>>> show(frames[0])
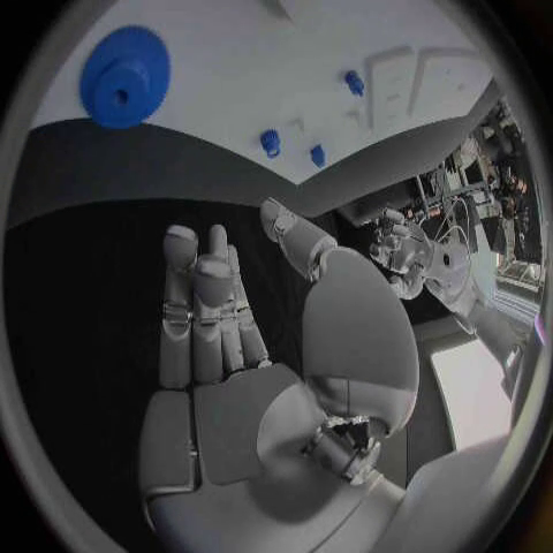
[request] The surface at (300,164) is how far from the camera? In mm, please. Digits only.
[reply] 234
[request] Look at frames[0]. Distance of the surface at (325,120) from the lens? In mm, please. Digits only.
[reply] 146
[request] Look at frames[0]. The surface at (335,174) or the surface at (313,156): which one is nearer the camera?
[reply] surface at (313,156)
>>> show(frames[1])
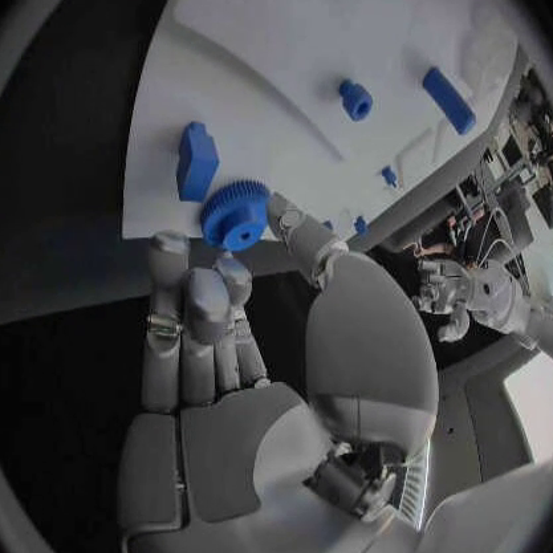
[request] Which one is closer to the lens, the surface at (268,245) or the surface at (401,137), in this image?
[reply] surface at (401,137)
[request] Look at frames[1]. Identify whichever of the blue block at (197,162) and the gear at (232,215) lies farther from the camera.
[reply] gear
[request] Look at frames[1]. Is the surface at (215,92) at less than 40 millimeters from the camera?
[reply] No.
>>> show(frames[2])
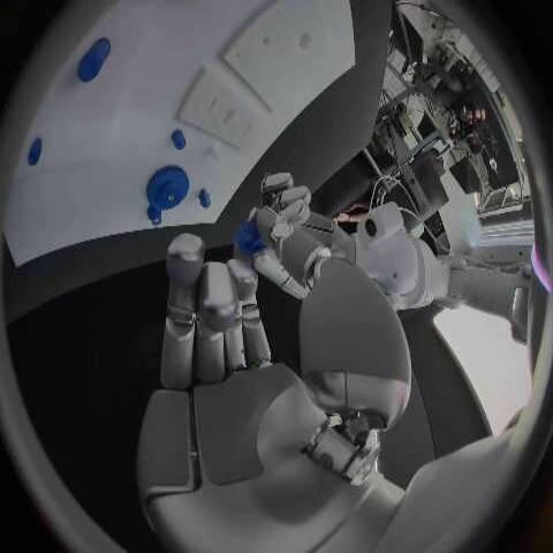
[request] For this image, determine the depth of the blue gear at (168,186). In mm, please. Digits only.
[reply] 159
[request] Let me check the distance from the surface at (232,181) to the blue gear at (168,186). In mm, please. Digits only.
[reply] 134
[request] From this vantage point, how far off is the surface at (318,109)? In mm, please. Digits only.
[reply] 216
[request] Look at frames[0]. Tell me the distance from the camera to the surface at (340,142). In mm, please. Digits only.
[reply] 194
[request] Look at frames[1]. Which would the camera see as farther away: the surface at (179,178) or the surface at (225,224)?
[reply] surface at (225,224)
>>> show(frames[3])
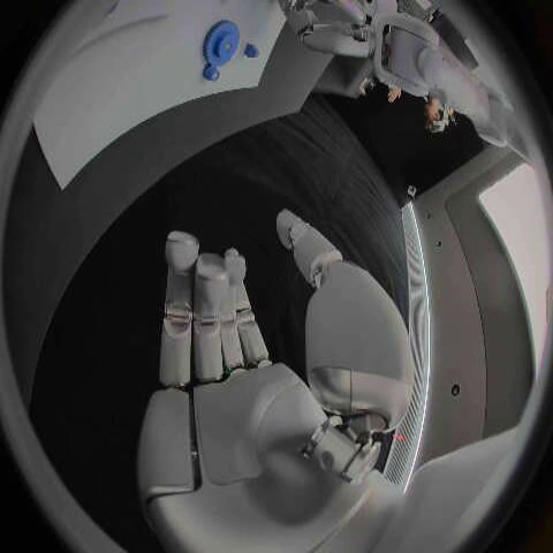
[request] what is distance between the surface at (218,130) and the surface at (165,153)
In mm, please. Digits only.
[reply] 142
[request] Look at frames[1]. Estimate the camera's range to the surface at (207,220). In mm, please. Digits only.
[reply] 116
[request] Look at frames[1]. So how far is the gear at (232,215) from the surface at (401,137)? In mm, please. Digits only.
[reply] 169
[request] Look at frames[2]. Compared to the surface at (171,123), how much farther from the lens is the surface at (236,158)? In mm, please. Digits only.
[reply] 109
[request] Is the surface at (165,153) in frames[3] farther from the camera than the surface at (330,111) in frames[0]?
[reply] Yes.
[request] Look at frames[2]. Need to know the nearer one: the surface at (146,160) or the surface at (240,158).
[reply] surface at (146,160)
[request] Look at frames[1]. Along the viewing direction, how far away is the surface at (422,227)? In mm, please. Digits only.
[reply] 1086
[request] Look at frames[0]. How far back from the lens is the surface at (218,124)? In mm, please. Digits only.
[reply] 117
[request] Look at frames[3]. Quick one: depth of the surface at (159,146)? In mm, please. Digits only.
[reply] 181
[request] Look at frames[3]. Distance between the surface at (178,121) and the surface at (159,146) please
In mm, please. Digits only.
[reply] 47
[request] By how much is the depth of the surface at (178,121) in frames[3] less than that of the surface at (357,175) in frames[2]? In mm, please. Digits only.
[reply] 879
